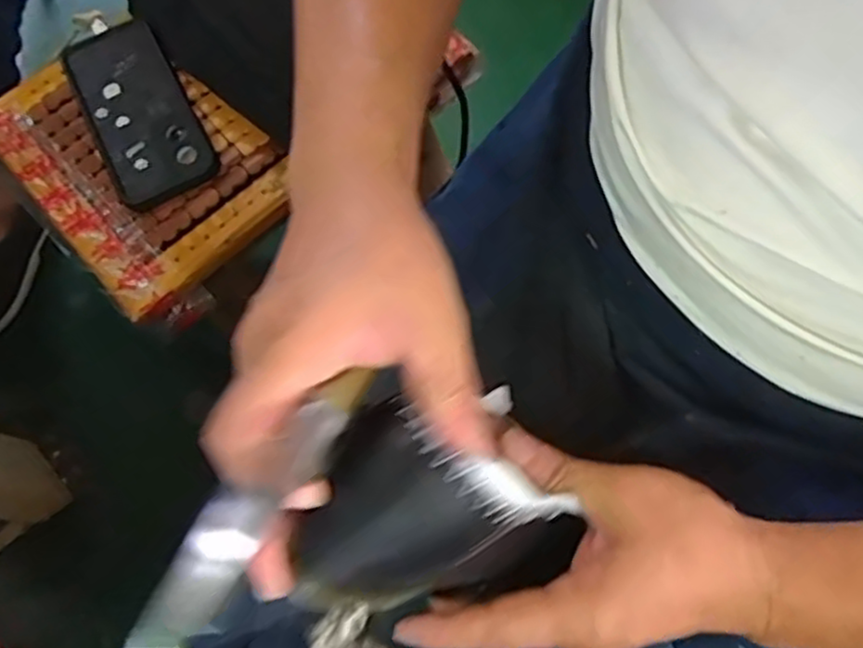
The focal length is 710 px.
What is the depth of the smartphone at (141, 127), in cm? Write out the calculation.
Edge pixels: (102, 32), (178, 195)
Actual size across the line of sight ≈ 14.6 cm
Size in pixels = √((178 - 102)² + (195 - 32)²) = 180 px
Depth = focal length × actual size / size in pixels = 710 × 14.6 / 180 = 57.6 cm
